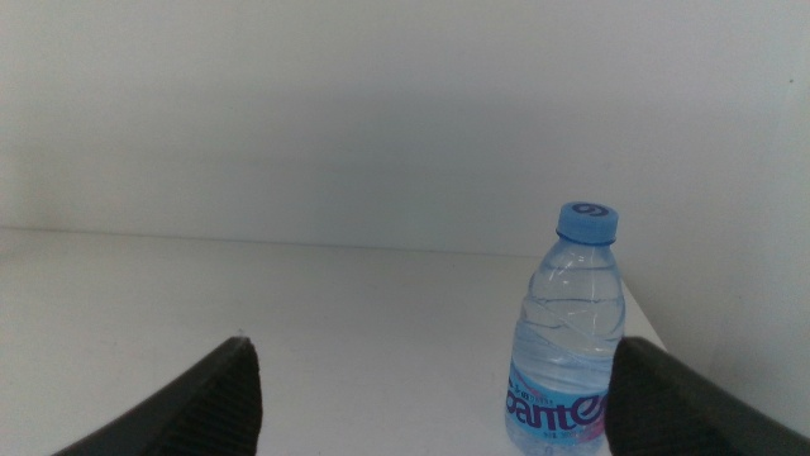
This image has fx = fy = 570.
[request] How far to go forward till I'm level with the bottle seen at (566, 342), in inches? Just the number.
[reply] 7.3
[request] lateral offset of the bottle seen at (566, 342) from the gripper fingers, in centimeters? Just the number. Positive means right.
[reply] 8.5
